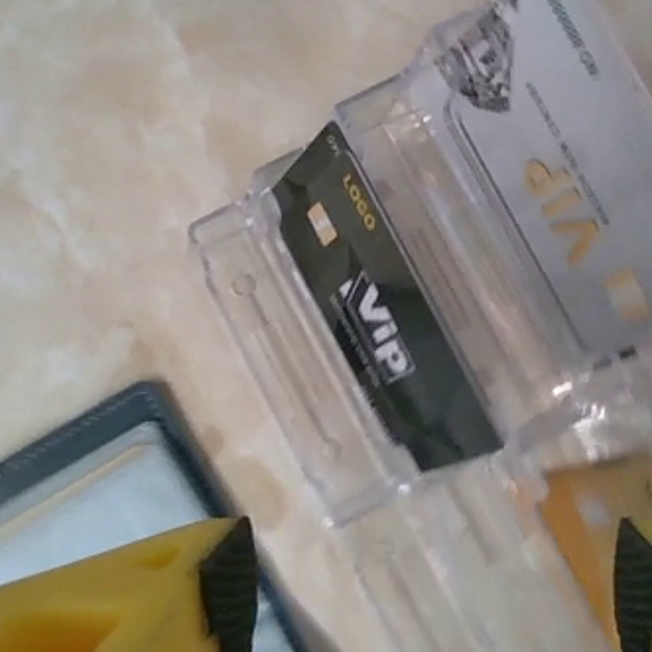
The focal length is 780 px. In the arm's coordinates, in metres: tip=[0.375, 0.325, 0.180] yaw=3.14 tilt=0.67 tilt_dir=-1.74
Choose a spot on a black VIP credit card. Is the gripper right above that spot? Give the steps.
Black VIP credit card: pixel (383, 326)
Going straight down, the gripper lands at: (366, 475)
Gap right in the picture: about 0.001 m
Gap up in the picture: about 0.042 m
Picture right, in the arm's axes = (cos(yaw), sin(yaw)) = (cos(3.14), sin(3.14)) = (-1.000, 0.002)
Picture up, in the arm's axes = (-sin(yaw), cos(yaw)) = (-0.002, -1.000)
Move = gap right * picture right + gap up * picture up = 0.001 * (-1.000, 0.002) + 0.042 * (-0.002, -1.000) = (-0.001, -0.042) m
Goal = tip + move = (0.375, 0.325) + (-0.001, -0.042) = (0.374, 0.283) m
Length of the move = sqrt((-0.001)^2 + (-0.042)^2) = 0.042 m
Lined up (within 0.02 m)? 0.042 >= 0.02, so no
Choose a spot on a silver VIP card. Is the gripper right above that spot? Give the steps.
Silver VIP card: pixel (589, 207)
Going straight down, the gripper lands at: (366, 475)
Gap right in the picture: about 0.046 m
Gap up in the picture: about 0.066 m
Picture right, in the arm's axes = (cos(yaw), sin(yaw)) = (cos(3.14), sin(3.14)) = (-1.000, 0.002)
Picture up, in the arm's axes = (-sin(yaw), cos(yaw)) = (-0.002, -1.000)
Move = gap right * picture right + gap up * picture up = 0.046 * (-1.000, 0.002) + 0.066 * (-0.002, -1.000) = (-0.046, -0.066) m
Goal = tip + move = (0.375, 0.325) + (-0.046, -0.066) = (0.329, 0.259) m
Length of the move = sqrt((-0.046)^2 + (-0.066)^2) = 0.080 m
Lined up (within 0.02 m)? 0.080 >= 0.02, so no
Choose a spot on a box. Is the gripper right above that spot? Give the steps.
Box: pixel (432, 651)
Going straight down, the gripper lands at: (366, 475)
Gap right in the picture: about 0.022 m
Gap up in the picture: about -0.056 m
Picture right, in the arm's axes = (cos(yaw), sin(yaw)) = (cos(3.14), sin(3.14)) = (-1.000, 0.002)
Picture up, in the arm's axes = (-sin(yaw), cos(yaw)) = (-0.002, -1.000)
Move = gap right * picture right + gap up * picture up = 0.022 * (-1.000, 0.002) + (-0.056) * (-0.002, -1.000) = (-0.022, 0.056) m
Goal = tip + move = (0.375, 0.325) + (-0.022, 0.056) = (0.353, 0.381) m
Length of the move = sqrt((-0.022)^2 + 0.056^2) = 0.060 m
Lined up (within 0.02 m)? 0.060 >= 0.02, so no
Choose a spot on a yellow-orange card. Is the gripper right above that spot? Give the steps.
Yellow-orange card: pixel (619, 503)
Going straight down, the gripper lands at: (366, 475)
Gap right in the picture: about 0.056 m
Gap up in the picture: about -0.003 m
Picture right, in the arm's axes = (cos(yaw), sin(yaw)) = (cos(3.14), sin(3.14)) = (-1.000, 0.002)
Picture up, in the arm's axes = (-sin(yaw), cos(yaw)) = (-0.002, -1.000)
Move = gap right * picture right + gap up * picture up = 0.056 * (-1.000, 0.002) + (-0.003) * (-0.002, -1.000) = (-0.056, 0.003) m
Goal = tip + move = (0.375, 0.325) + (-0.056, 0.003) = (0.319, 0.328) m
Length of the move = sqrt((-0.056)^2 + 0.003^2) = 0.056 m
Lined up (within 0.02 m)? 0.056 >= 0.02, so no
